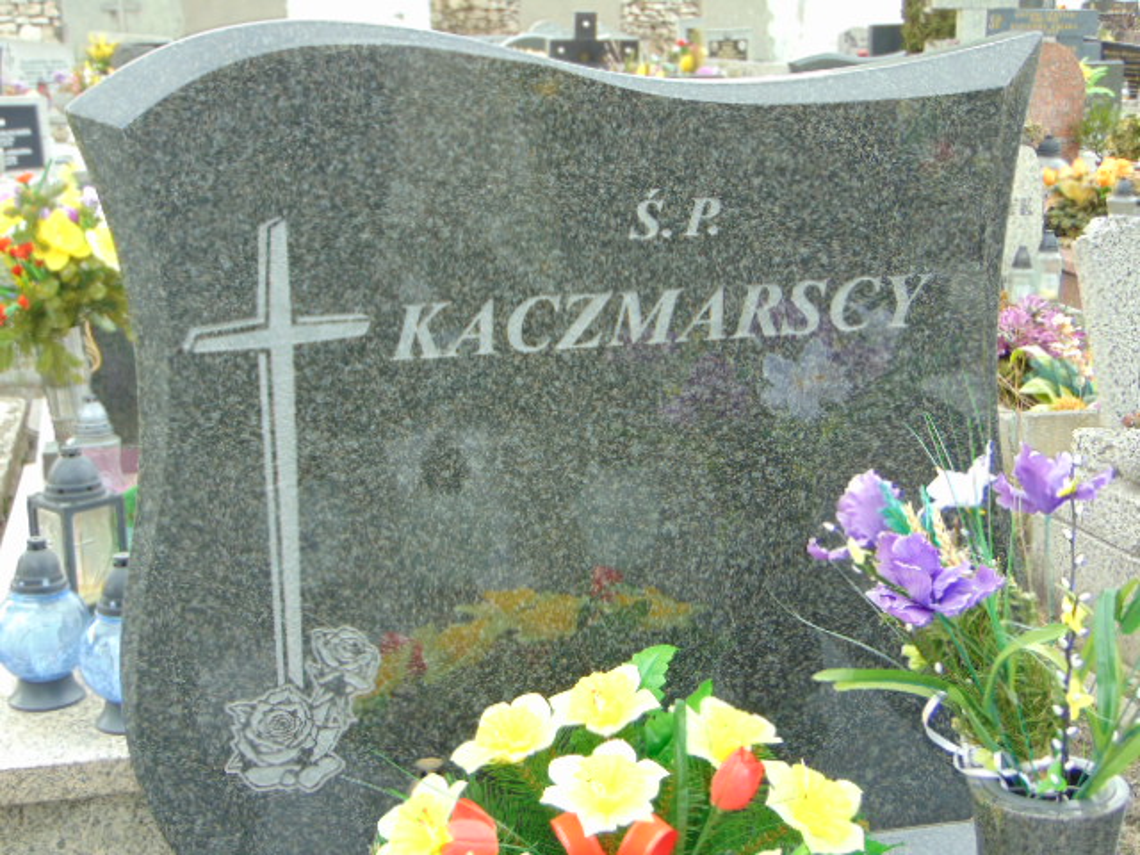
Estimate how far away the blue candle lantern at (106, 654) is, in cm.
230.0
